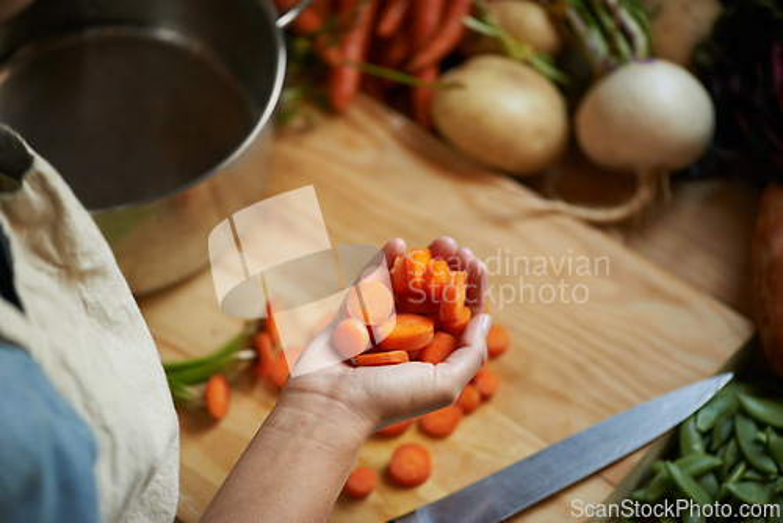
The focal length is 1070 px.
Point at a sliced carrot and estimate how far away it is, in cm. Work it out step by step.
Position in the image: (409, 334)
Edges: (381, 345), (432, 324)
Size in pixels = sqrt((432 - 381)^2 + (345 - 324)^2) = 55 px
Actual size ≈ 3.0 cm
Distance = focal length * actual size / size in pixels = 1070 * 3.0 / 55 = 58.4 cm
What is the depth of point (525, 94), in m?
0.792
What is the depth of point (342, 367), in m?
0.584
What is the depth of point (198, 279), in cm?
74.6
